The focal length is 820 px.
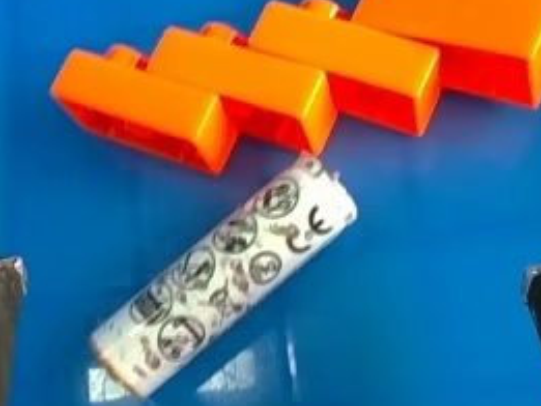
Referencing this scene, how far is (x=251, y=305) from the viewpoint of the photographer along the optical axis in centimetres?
13.0

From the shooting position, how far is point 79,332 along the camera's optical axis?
139 millimetres

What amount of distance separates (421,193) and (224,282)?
3.6cm

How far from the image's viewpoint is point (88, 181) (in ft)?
0.50

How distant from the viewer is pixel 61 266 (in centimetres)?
14.5

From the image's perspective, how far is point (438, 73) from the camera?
0.443 feet

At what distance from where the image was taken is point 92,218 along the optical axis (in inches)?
5.84

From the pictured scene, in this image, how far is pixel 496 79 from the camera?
0.13 m

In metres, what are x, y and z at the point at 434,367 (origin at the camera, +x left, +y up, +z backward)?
(-0.025, -0.025, -0.125)

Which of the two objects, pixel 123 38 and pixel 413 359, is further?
pixel 123 38

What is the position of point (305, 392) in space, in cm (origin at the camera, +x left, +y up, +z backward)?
(-0.5, -3.0, -12.7)

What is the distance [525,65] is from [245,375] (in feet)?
0.21

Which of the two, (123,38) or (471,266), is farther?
(123,38)

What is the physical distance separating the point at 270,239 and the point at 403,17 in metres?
0.04

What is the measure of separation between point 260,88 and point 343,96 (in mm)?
14

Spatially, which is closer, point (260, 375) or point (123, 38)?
point (260, 375)

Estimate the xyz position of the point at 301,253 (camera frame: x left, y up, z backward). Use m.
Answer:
(-0.005, -0.008, -0.129)

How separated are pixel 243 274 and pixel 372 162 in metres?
0.03

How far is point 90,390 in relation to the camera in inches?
5.29

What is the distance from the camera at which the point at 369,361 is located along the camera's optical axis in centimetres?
12.7

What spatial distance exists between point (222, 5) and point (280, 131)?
35mm
